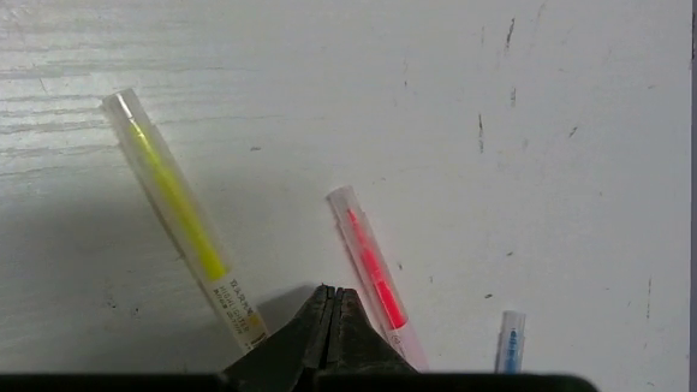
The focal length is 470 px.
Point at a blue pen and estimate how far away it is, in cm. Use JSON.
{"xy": [512, 327], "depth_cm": 21.1}
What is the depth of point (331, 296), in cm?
13.3
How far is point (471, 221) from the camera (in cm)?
19.2
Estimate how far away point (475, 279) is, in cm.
19.7
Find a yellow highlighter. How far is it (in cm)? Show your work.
Pixel: (147, 150)
Opposite edges: (169, 229), (202, 210)
Apparent size = sqrt((202 - 169)^2 + (229 - 210)^2) = 38 px
Physical size: about 1.0 cm
Distance = focal length * physical size / apparent size = 470 * 1.0 / 38 = 12.4 cm
